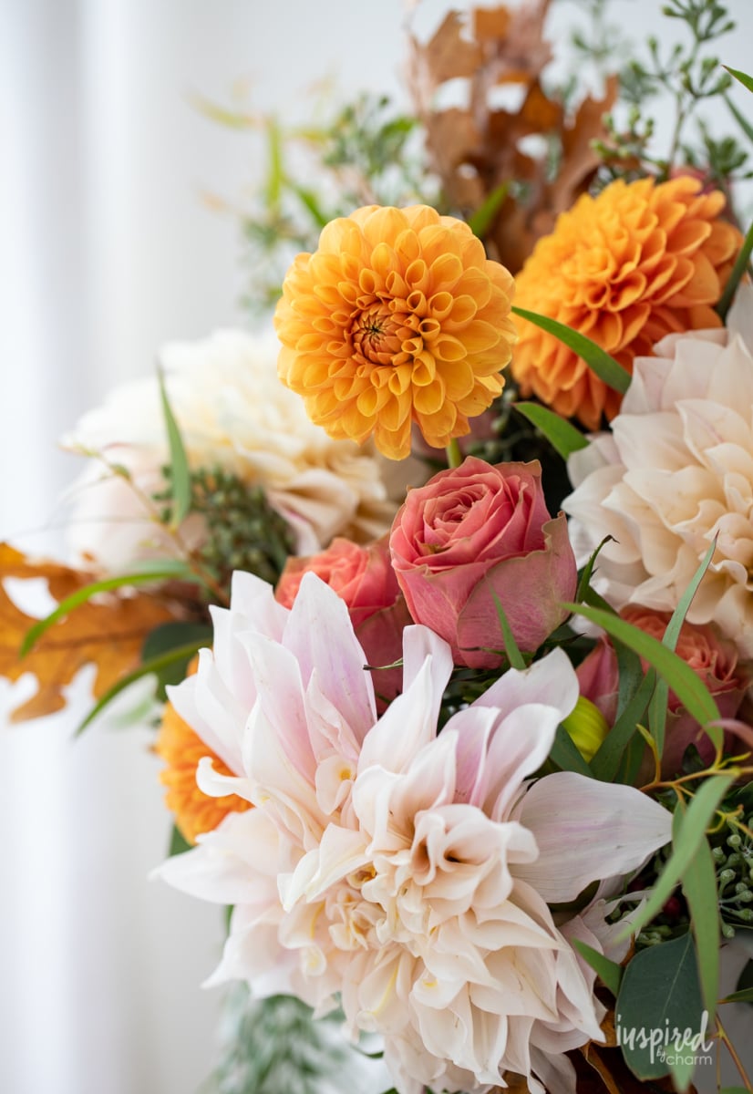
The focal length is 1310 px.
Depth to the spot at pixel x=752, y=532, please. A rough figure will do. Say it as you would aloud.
four hundred thirty-eight millimetres
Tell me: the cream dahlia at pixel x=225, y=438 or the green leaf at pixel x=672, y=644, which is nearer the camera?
the green leaf
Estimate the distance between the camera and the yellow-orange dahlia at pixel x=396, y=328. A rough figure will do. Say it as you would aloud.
three hundred ninety millimetres
